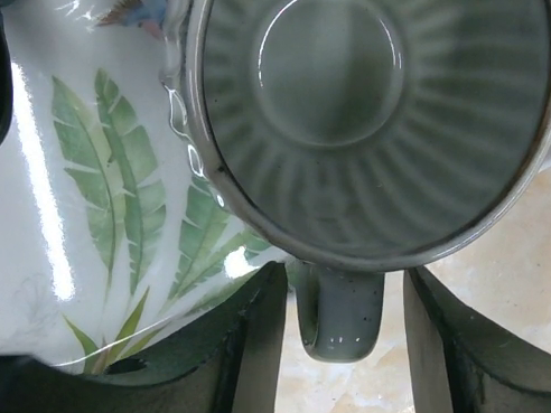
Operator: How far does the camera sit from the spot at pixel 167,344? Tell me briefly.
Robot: The camera sees the spot at pixel 167,344 at a depth of 8.9 centimeters.
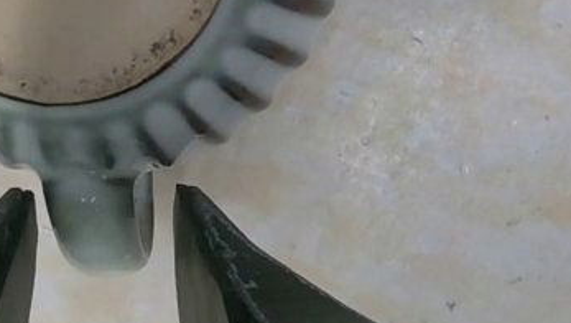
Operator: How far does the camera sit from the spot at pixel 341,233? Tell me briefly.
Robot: The camera sees the spot at pixel 341,233 at a depth of 20.9 centimeters.
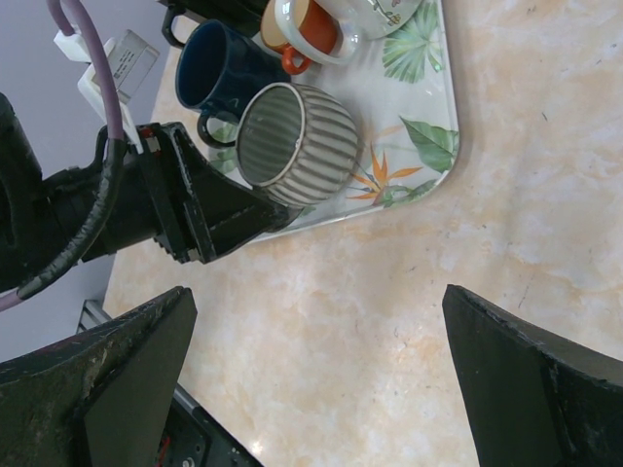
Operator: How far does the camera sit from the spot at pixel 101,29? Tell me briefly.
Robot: The camera sees the spot at pixel 101,29 at a depth of 64.6 centimeters.
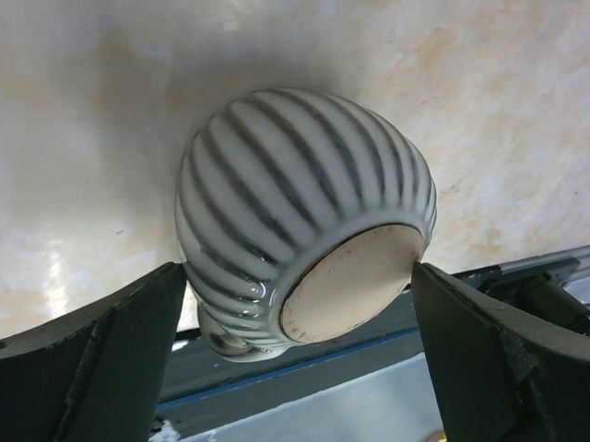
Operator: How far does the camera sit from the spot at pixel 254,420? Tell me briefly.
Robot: The camera sees the spot at pixel 254,420 at a depth of 34.2 centimeters.
